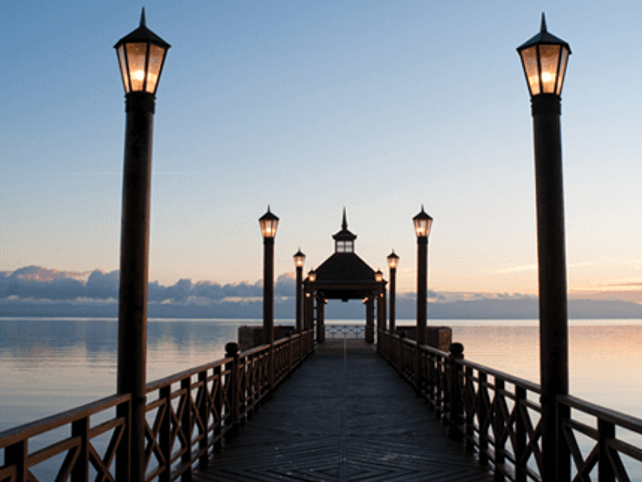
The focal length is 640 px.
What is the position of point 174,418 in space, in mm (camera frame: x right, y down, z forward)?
(-1314, 1596, 5824)

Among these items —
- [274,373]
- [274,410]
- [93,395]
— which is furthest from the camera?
[93,395]

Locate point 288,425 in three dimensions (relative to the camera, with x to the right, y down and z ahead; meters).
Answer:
(-0.46, 2.61, 9.06)

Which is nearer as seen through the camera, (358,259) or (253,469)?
(253,469)

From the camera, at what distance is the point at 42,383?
108 ft

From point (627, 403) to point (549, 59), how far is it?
27240mm

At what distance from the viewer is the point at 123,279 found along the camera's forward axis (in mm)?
5003

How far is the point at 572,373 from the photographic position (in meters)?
39.9

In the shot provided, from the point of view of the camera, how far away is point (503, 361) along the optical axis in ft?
152

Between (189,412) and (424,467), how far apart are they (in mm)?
2421

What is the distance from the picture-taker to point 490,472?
629 centimetres

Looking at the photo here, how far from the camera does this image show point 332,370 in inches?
699

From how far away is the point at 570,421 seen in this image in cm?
457

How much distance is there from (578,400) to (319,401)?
7577 mm

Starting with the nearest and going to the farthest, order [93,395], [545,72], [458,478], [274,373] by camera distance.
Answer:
[545,72] < [458,478] < [274,373] < [93,395]

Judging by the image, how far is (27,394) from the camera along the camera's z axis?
29338 millimetres

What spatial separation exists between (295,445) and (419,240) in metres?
6.35

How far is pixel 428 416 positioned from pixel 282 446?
2991 mm

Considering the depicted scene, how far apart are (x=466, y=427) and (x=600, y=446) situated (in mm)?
3621

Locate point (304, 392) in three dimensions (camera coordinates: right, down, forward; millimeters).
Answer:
(-322, 3039, 12828)

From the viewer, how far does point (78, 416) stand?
12.8ft

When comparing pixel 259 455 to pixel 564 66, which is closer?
pixel 564 66
